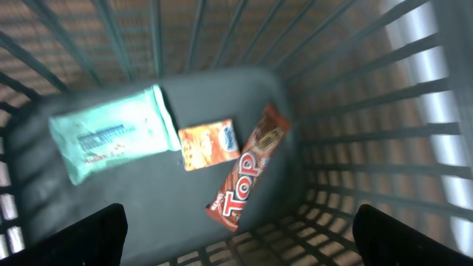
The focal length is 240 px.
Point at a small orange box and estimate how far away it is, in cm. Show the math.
Location: (209, 145)
Edge pixels: (182, 150), (235, 138)
Apparent size = √((235 − 182)² + (150 − 138)²) = 54 px
True size ≈ 7.2 cm
Distance = focal length × true size ÷ apparent size = 240 × 7.2 ÷ 54 = 32.0 cm
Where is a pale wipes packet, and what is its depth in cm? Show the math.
Location: (111, 140)
Edge pixels: (104, 103), (124, 163)
Apparent size = √((124 − 104)² + (163 − 103)²) = 63 px
True size ≈ 7.7 cm
Distance = focal length × true size ÷ apparent size = 240 × 7.7 ÷ 63 = 29.3 cm
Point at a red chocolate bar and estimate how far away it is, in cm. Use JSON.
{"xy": [247, 169], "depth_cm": 33.8}
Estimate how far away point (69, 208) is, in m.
0.283
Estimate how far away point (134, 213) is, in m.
0.304
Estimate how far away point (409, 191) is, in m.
0.228
